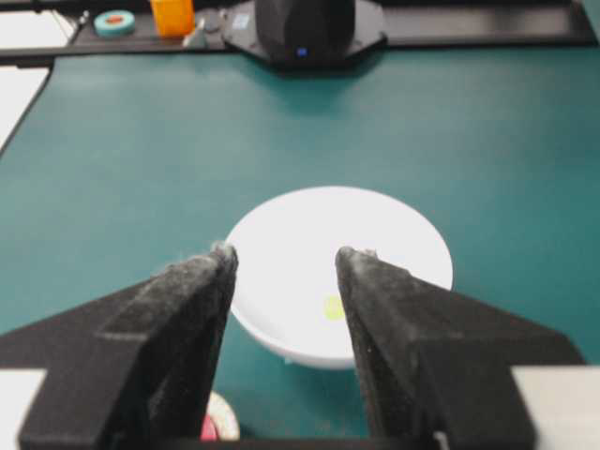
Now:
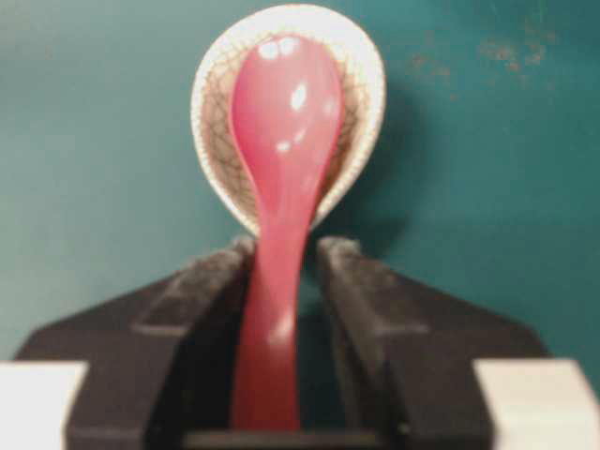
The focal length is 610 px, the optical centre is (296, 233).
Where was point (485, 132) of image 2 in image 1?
out of view
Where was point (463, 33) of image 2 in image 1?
[305, 407]
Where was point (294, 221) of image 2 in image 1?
out of view
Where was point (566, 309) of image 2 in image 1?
out of view
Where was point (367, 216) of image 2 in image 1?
out of view
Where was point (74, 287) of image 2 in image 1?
out of view
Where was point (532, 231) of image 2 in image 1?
out of view
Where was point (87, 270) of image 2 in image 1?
out of view
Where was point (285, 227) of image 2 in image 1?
out of view
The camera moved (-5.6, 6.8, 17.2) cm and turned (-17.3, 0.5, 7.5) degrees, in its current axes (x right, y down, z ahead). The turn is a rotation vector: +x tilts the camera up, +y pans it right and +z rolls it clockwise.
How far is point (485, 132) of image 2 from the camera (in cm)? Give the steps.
Match in image 1: out of view, so can't triangulate
Estimated depth ≈ 21.7 cm
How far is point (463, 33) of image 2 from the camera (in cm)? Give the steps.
Match in image 1: (305, 407)
Lens distortion: small
With the camera's turn undone = (305, 407) rotated by (17.3, -0.5, -7.5) degrees = (309, 217)
Parallax in y = 217 - 33 = 184 px
Pixels from centre = 217 - 233 = -16 px
Depth = (focal length * move down - pixels from centre * move ahead) / parallax = (610 * 6.8 - (-16) * 17.2) / 184 = (4148 - (-275.2)) / 184 = 4423.2 / 184 = 24.0 cm
